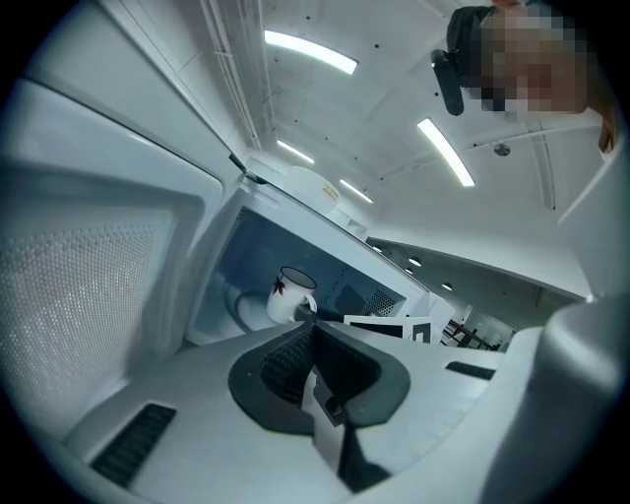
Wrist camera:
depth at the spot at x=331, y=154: 4.42 m
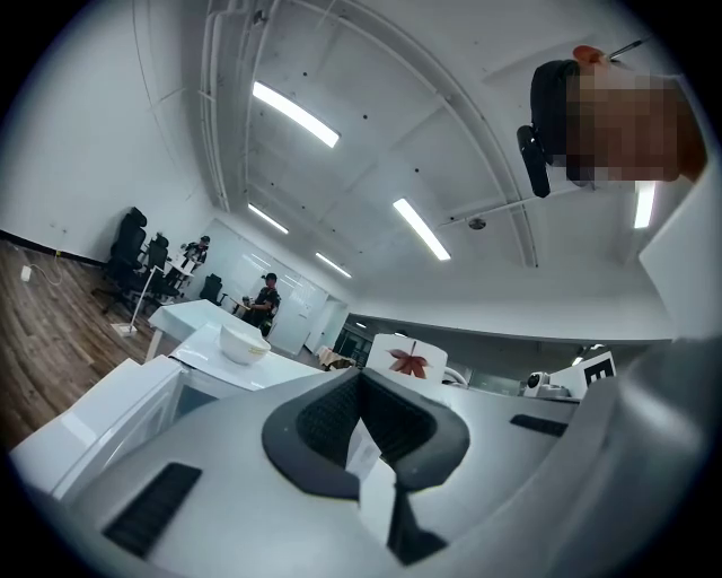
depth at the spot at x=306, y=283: 5.38 m
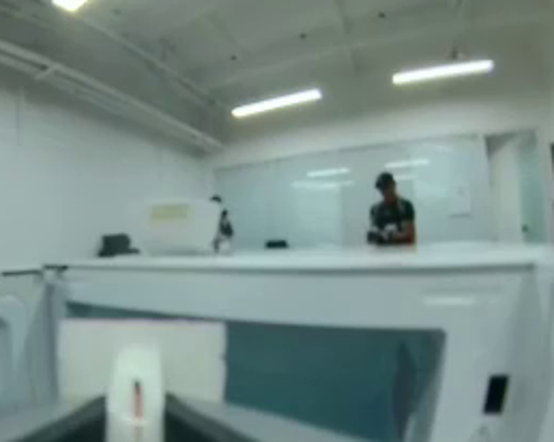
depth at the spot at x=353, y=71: 5.30 m
